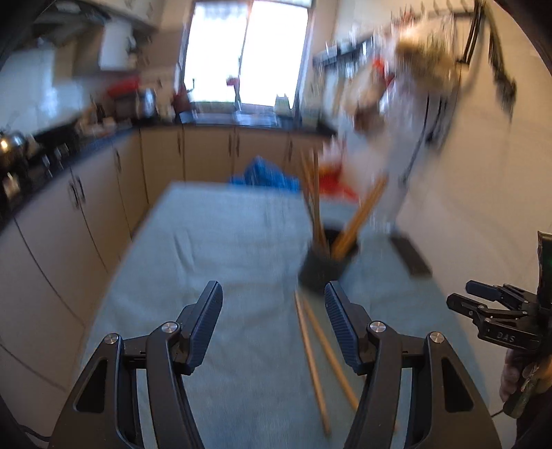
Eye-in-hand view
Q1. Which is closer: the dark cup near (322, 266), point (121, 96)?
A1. The dark cup near (322, 266).

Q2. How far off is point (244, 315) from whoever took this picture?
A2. Approx. 29.9cm.

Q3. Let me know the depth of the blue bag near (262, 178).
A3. Approx. 95.3cm.

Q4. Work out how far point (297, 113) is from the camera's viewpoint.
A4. Approx. 167.3cm.

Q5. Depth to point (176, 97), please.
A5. Approx. 134.8cm.

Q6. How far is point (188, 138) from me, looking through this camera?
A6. Approx. 129.5cm.

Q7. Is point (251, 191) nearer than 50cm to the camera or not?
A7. Nope.

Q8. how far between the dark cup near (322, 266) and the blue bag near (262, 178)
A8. Approx. 71.6cm.

